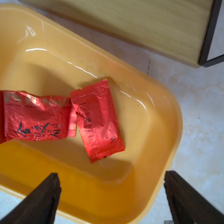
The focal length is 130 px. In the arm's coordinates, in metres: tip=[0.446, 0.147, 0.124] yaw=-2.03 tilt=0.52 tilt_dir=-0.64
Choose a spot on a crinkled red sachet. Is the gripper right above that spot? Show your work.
Crinkled red sachet: at (35, 116)
Where the gripper would land: (105, 149)
Offset right in the image ≈ -0.084 m
Offset up in the image ≈ 0.044 m
Image right, in the arm's axes = (cos(yaw), sin(yaw)) = (cos(-2.03), sin(-2.03)) = (-0.443, -0.896)
Image up, in the arm's axes = (-sin(yaw), cos(yaw)) = (0.896, -0.443)
Move = offset right * image right + offset up * image up = -0.084 * (-0.443, -0.896) + 0.044 * (0.896, -0.443) = (0.077, 0.056) m
Goal = tip + move = (0.446, 0.147) + (0.077, 0.056) = (0.523, 0.203) m
Length of the move = sqrt(0.077^2 + 0.056^2) = 0.095 m
Lined up (within 0.02 m)? 0.095 >= 0.02, so no
